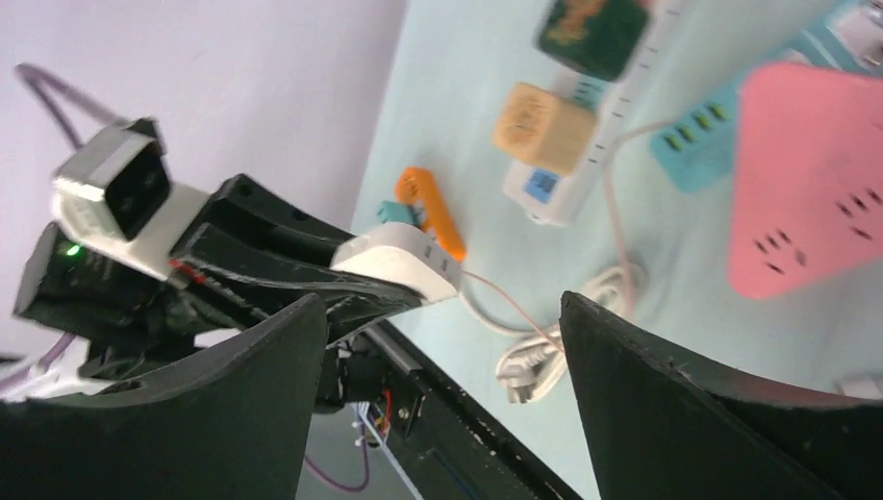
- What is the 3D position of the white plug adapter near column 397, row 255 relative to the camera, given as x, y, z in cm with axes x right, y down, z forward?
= (-2.4, 0.2, 22.3)
